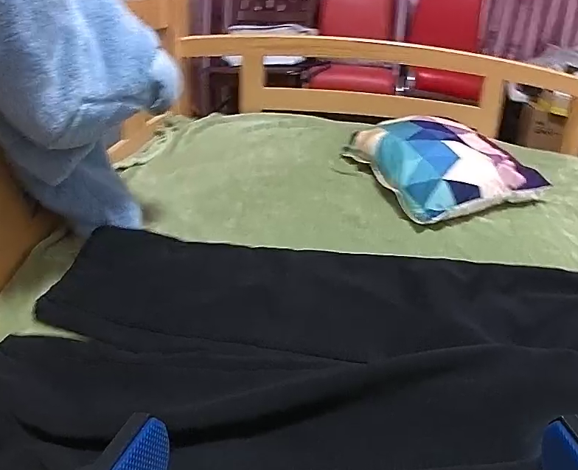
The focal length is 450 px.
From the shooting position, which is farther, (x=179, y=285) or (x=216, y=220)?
(x=216, y=220)

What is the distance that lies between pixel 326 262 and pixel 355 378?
0.834ft

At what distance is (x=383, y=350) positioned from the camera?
0.512 metres

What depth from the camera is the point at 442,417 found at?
1.300 feet

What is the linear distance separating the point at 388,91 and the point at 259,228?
4.211ft

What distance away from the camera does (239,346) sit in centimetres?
51.7

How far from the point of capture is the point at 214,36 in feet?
3.774

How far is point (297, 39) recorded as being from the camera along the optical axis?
112.6 centimetres

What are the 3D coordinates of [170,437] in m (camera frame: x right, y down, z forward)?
(-0.118, 0.187, 0.391)

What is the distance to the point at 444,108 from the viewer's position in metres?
1.159

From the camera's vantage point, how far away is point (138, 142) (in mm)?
1080

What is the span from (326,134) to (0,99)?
0.822m

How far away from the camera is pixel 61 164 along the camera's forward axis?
1.962 ft

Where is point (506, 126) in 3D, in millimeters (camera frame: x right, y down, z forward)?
(1028, -554, 1984)

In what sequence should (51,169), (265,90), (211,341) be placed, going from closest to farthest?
(211,341) → (51,169) → (265,90)

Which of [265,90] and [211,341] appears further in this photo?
[265,90]

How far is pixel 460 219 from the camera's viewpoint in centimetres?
80.4

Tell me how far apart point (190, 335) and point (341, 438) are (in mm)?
231

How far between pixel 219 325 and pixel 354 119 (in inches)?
33.65

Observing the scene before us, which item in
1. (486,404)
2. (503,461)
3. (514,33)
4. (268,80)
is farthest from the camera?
(514,33)

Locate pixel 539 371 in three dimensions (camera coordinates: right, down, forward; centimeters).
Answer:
(26.8, 14.4, 42.0)

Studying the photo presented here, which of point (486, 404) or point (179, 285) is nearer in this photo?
point (486, 404)

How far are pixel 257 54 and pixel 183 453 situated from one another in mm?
1038
